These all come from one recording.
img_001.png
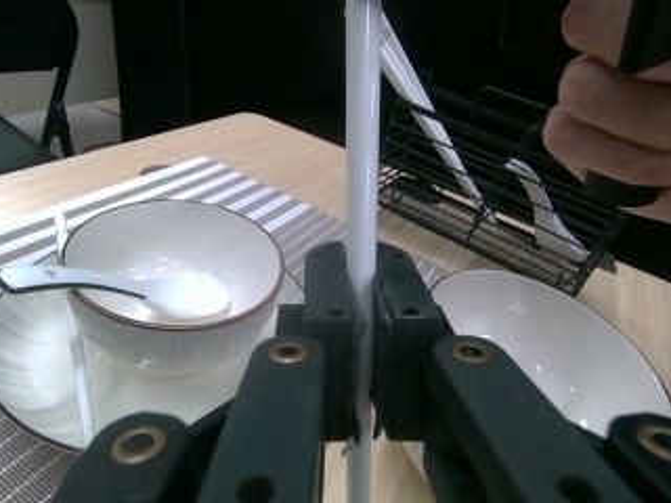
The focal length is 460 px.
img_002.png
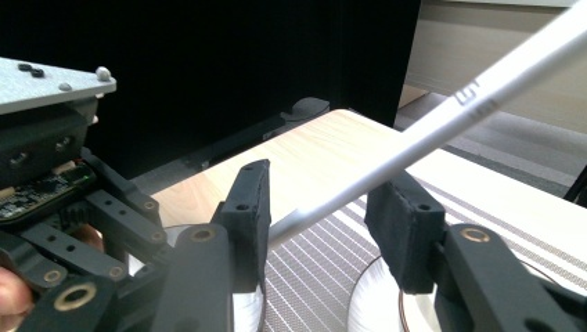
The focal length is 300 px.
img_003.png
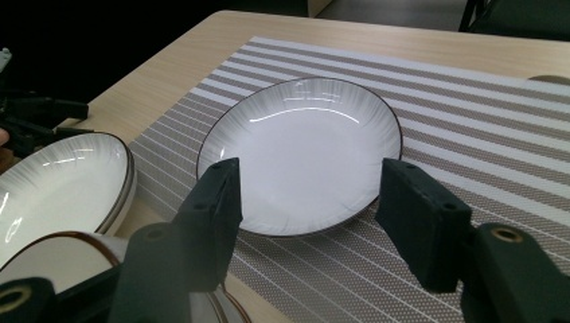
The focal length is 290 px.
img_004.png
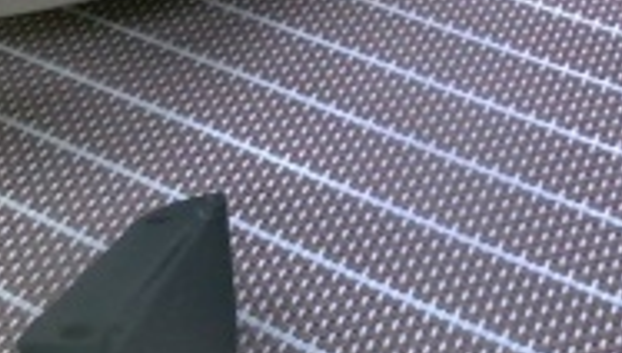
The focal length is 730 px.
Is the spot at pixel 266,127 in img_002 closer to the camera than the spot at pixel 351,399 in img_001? No
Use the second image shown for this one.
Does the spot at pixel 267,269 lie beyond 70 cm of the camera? No
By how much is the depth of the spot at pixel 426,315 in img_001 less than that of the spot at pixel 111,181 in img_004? 4.7 cm
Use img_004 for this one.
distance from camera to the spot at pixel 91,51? Approximately 14.1 cm
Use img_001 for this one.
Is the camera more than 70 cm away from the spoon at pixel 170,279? No
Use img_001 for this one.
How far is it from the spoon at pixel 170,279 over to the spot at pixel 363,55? Approximately 21.6 cm
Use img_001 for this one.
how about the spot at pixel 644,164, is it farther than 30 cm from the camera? No
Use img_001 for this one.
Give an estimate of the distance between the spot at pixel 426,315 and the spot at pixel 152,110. Approximately 156.8 cm
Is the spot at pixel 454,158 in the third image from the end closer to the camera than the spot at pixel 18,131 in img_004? No
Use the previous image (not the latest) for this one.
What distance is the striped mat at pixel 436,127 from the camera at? Approximately 27.2 cm
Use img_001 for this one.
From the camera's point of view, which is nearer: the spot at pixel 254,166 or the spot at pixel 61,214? The spot at pixel 61,214
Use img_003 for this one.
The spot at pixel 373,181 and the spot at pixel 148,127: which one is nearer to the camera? The spot at pixel 373,181
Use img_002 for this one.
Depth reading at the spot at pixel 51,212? Approximately 14.7 cm
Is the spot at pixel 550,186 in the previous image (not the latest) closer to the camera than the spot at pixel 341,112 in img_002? Yes
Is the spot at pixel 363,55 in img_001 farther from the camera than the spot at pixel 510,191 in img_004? No
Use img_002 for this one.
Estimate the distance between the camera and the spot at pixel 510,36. Approximately 121.6 cm
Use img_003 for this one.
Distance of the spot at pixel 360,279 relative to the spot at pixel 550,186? Approximately 15.6 cm
